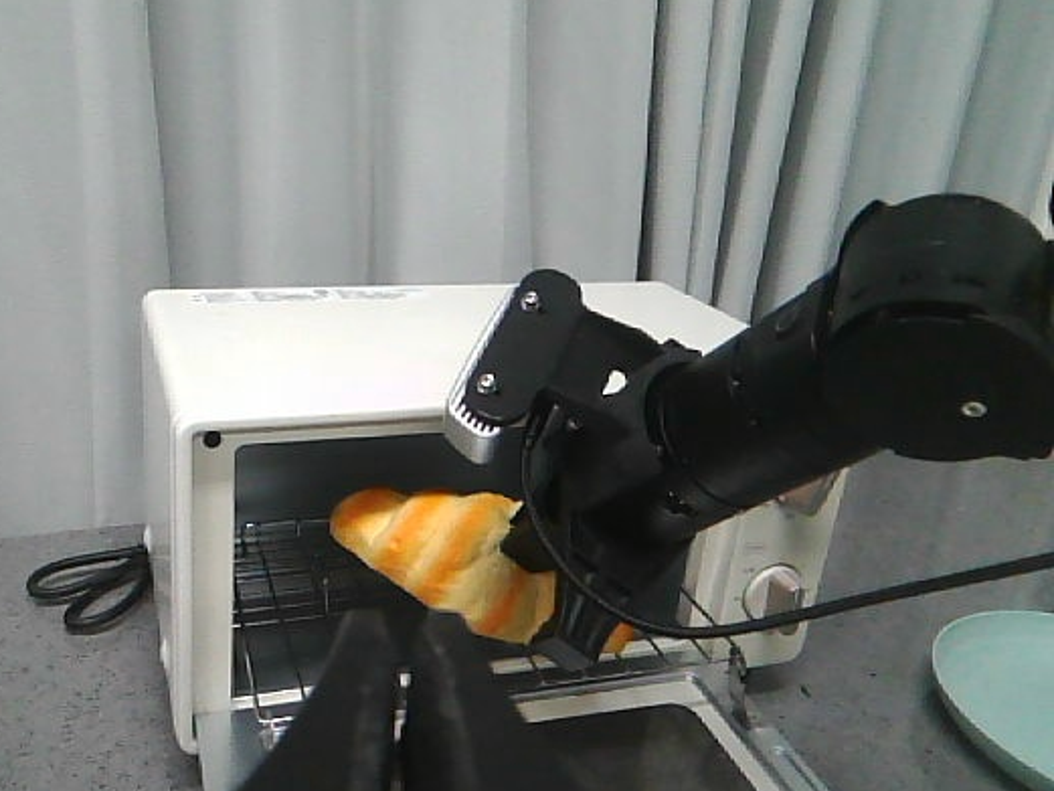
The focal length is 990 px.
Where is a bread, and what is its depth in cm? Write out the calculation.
Location: (431, 541)
Opposite edges: (421, 599), (482, 491)
Size in the image = √((482 − 421)² + (599 − 491)²) = 124 px
Actual size ≈ 6.0 cm
Depth = focal length × actual size / size in the image = 990 × 6.0 / 124 = 47.9 cm
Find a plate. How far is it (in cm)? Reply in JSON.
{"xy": [994, 658], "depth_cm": 62.1}
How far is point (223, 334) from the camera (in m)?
0.519
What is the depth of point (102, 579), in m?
0.639
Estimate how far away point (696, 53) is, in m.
0.758
